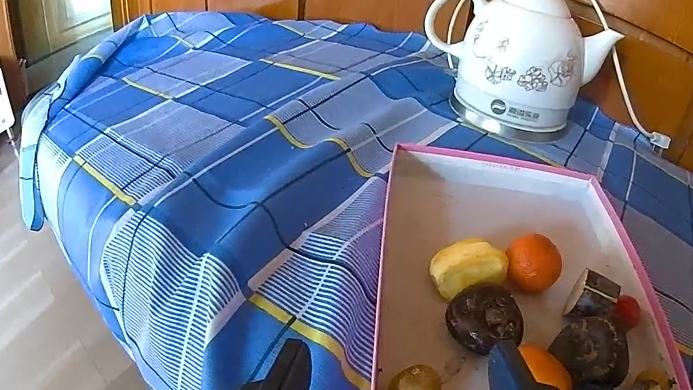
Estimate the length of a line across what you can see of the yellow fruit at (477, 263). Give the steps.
Actual size ≈ 4.8 cm
Endpoints: (432, 278), (505, 254)
Size in the image = √((505 − 432)² + (278 − 254)²) = 77 px
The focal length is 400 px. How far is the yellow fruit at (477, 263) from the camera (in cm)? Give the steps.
Distance from the camera = focal length × actual size ÷ size in the image = 400 × 4.8 ÷ 77 = 24.9 cm
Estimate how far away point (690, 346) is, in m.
0.243
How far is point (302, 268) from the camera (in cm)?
25.5
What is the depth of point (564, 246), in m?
0.300
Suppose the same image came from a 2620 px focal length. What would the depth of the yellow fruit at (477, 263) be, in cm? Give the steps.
Distance from the camera = focal length × actual size ÷ size in the image = 2620 × 4.8 ÷ 77 = 163.3 cm
